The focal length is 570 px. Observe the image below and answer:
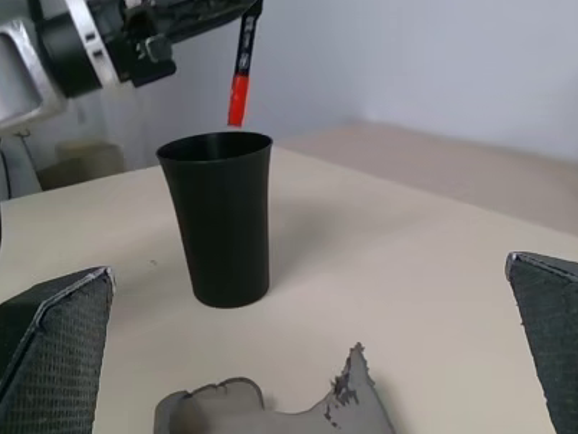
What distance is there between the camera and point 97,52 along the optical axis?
32.3cm

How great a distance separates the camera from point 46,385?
0.068 meters

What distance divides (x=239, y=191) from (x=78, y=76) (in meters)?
0.122

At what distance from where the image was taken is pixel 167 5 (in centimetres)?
33.8

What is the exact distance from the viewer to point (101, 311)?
0.094 metres

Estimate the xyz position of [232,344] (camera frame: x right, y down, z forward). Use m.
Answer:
(-0.038, 0.084, 0.371)

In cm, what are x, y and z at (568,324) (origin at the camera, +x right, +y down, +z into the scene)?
(4.1, 1.6, 8.4)

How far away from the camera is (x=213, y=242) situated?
0.389 meters

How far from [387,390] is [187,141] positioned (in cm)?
23.4

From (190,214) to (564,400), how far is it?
0.315 m

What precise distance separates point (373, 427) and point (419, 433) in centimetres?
2.7

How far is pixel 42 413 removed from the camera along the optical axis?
0.067 meters

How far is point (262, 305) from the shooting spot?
1.368ft

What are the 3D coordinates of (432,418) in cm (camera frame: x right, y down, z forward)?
(7.3, 10.3, 28.9)

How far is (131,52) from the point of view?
0.332 meters

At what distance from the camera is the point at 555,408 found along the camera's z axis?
88 millimetres
